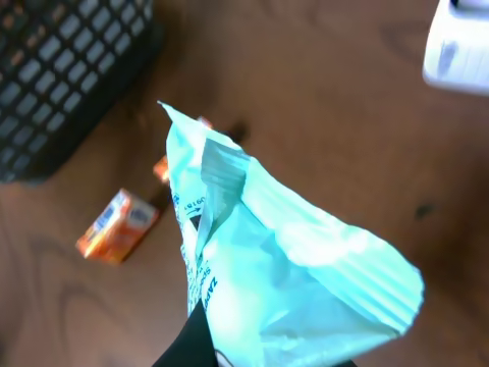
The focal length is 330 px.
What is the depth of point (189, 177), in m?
0.095
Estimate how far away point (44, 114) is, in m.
0.431
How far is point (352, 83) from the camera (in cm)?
35.5
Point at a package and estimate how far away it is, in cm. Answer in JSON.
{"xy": [306, 286], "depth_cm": 6.8}
